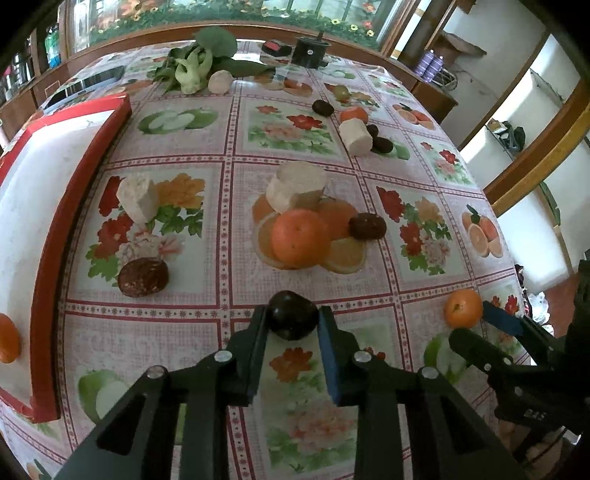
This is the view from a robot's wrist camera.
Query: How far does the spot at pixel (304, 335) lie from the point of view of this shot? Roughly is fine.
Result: 12 centimetres
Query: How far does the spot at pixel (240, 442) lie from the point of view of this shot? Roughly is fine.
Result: 9 centimetres
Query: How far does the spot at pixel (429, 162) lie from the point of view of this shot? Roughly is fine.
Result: 25 centimetres
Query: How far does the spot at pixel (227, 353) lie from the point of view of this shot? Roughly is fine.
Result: 8 centimetres
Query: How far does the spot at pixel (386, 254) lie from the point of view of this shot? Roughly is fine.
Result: 17 centimetres
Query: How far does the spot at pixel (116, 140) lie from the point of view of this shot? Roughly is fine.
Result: 15 centimetres
